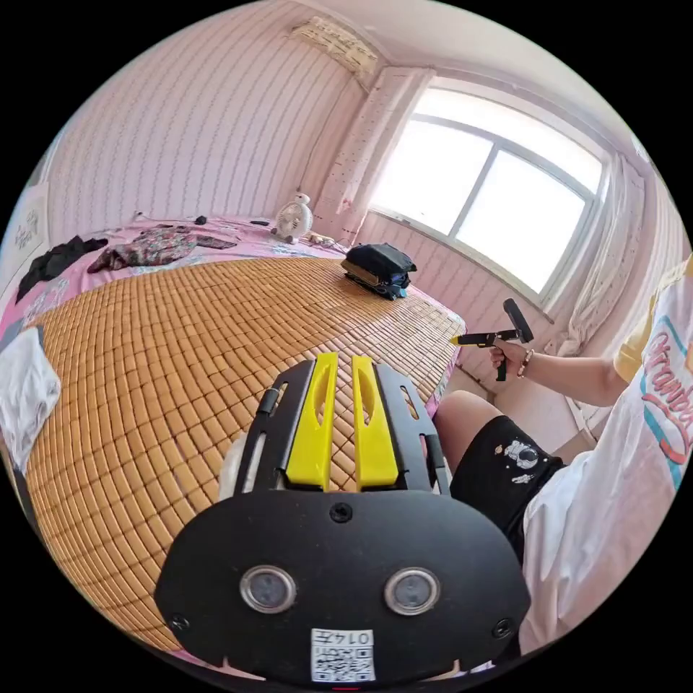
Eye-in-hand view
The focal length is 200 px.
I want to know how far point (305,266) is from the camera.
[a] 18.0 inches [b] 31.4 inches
[b] 31.4 inches
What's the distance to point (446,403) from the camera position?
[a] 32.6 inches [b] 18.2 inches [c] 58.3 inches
[b] 18.2 inches
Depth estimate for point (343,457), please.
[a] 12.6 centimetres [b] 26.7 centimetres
[b] 26.7 centimetres
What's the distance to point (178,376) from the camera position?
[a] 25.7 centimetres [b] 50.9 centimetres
[a] 25.7 centimetres
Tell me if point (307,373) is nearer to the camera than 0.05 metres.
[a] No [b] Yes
[a] No
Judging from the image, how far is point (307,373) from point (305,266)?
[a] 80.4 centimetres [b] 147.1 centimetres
[a] 80.4 centimetres
